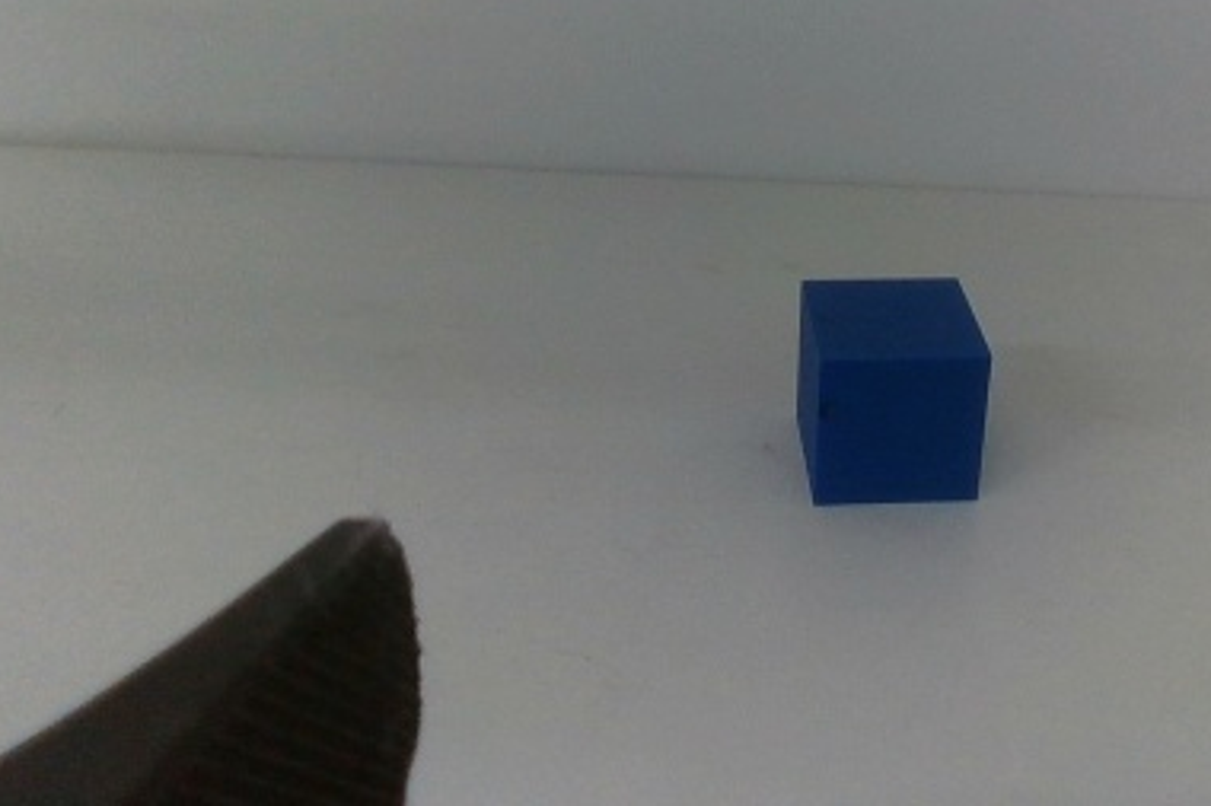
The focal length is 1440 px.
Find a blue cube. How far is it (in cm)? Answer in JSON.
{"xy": [893, 390], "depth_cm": 41.4}
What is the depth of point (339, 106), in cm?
66.9
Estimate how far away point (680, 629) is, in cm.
37.7
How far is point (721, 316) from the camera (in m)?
0.543
